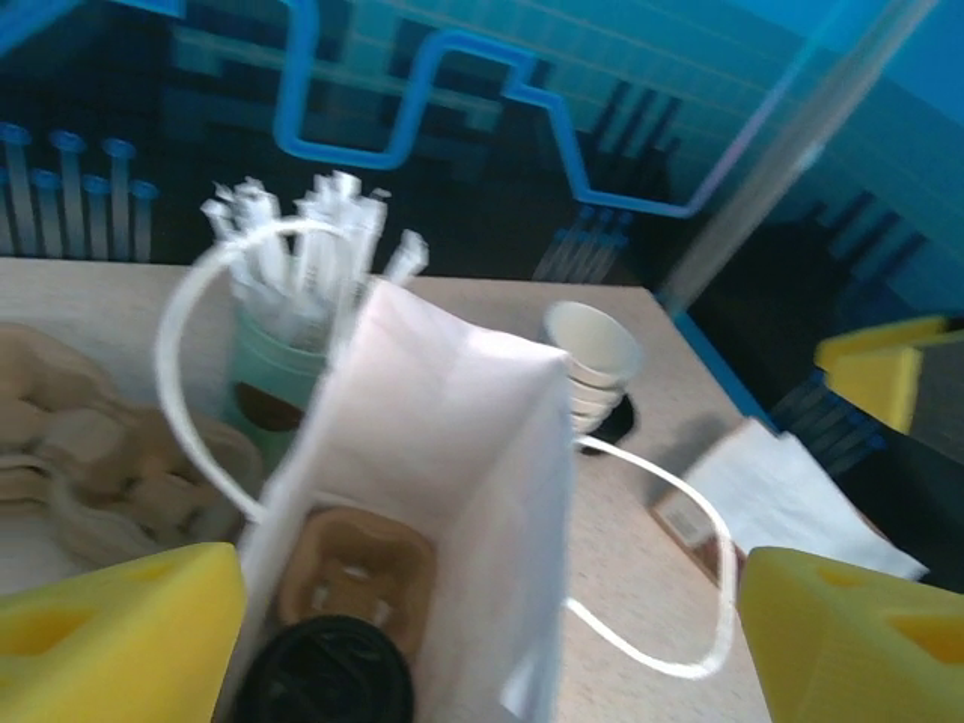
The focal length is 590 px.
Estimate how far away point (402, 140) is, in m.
0.608
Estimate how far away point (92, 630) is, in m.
0.065
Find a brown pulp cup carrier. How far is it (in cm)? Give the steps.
Location: (88, 455)
Edges: (57, 533), (131, 404)
Span in the image = √((131 − 57)² + (533 − 404)²) = 149 px
Actual span ≈ 8.7 cm
Distance = focal length × actual span / span in the image = 590 × 8.7 / 149 = 34.4 cm
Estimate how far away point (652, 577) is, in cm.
57.3
